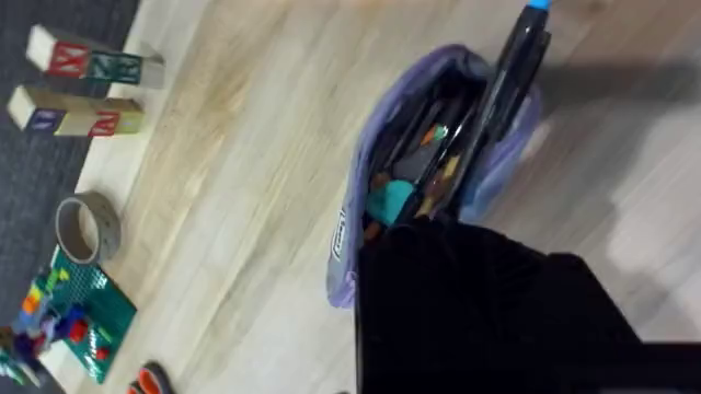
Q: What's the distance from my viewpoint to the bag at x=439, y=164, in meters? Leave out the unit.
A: 0.293
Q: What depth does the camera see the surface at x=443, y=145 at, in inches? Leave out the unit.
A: 11.6
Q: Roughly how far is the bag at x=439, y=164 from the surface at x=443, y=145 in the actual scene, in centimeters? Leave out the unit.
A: 1.5
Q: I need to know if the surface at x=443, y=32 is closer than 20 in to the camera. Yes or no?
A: Yes.
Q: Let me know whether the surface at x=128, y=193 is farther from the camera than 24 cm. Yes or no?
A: Yes.
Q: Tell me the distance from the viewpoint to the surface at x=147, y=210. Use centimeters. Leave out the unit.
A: 48.8
